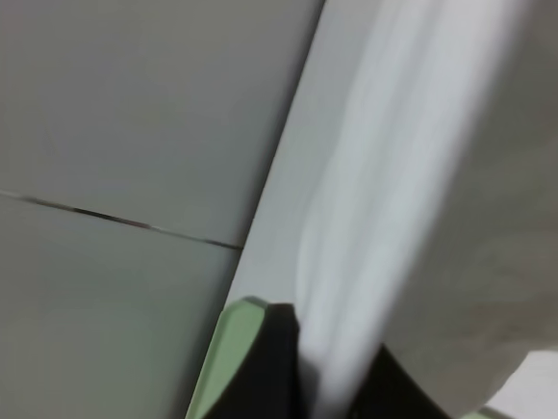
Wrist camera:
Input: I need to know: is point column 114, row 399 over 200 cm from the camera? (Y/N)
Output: N
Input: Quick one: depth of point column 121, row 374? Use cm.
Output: 71.4 cm
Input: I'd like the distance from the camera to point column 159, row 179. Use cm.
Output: 65.8 cm
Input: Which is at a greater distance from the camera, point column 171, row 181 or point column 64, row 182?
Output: Point column 171, row 181
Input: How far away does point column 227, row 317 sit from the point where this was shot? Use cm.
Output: 74.5 cm
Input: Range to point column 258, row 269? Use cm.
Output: 72.5 cm
